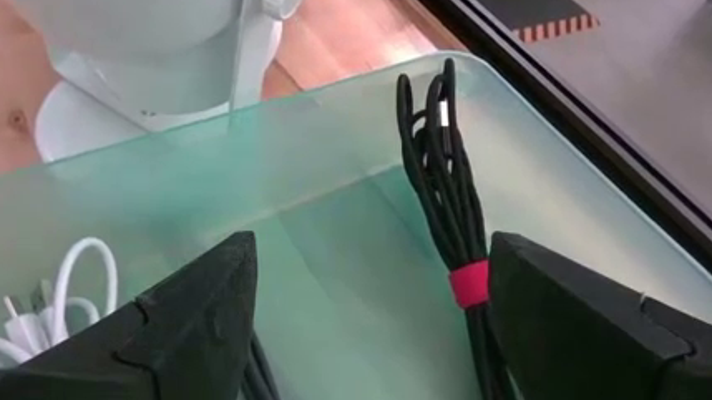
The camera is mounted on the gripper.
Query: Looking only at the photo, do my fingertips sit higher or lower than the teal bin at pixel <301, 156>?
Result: Lower
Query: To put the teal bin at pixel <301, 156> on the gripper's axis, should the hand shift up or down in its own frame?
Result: Down
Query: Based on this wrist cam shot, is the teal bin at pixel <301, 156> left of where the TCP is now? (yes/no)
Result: Yes
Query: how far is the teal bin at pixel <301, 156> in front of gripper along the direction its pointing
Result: 13.8 centimetres
